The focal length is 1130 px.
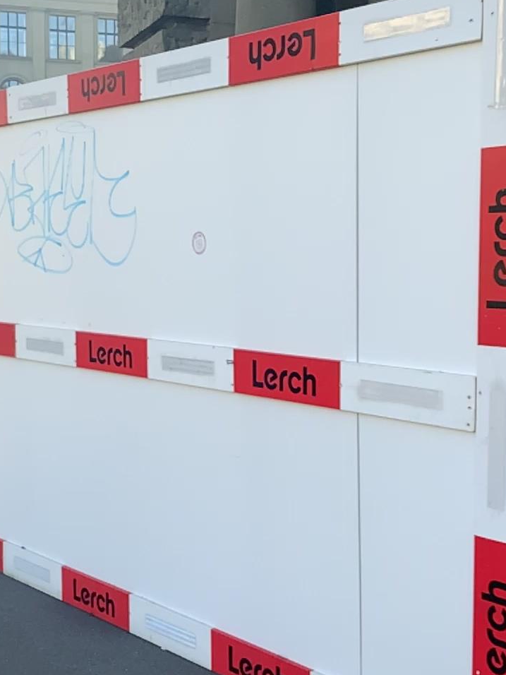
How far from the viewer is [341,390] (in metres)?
3.33

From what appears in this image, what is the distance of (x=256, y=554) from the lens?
3.70 m

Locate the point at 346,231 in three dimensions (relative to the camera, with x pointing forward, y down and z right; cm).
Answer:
(328, -31, 27)

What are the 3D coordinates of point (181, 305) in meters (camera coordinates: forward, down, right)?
(3.92, -0.11, -0.25)

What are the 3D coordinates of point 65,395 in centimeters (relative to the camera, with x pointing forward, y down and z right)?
(458, 24, -76)

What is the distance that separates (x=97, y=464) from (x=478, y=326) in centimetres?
201

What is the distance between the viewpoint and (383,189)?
10.4ft

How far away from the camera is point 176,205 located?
389 cm

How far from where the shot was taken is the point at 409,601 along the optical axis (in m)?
3.17

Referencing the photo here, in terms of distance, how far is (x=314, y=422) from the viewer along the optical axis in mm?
3429

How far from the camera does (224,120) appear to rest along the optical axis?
366 cm

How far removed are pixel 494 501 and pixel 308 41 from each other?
1.44m

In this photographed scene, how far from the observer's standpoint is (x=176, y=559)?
4045mm

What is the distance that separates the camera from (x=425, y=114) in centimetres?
306
